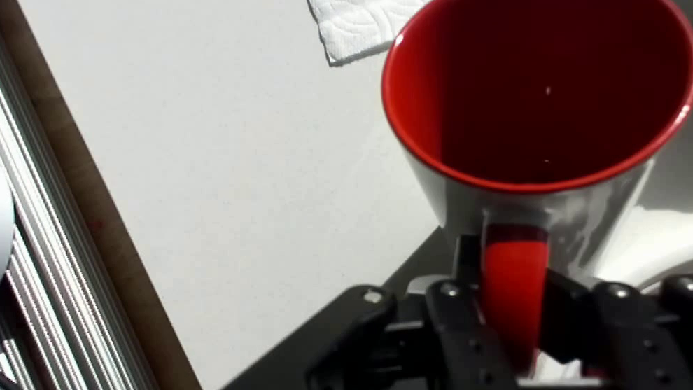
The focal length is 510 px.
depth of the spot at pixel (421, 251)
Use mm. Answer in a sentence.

Along the camera's viewing axis, the spot at pixel (421, 251) is 264 millimetres out.

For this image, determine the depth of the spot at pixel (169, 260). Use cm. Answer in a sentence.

Along the camera's viewing axis, the spot at pixel (169, 260) is 28.6 centimetres out.

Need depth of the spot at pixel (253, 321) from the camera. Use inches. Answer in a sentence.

The distance between the lens and the spot at pixel (253, 321) is 10.9 inches.

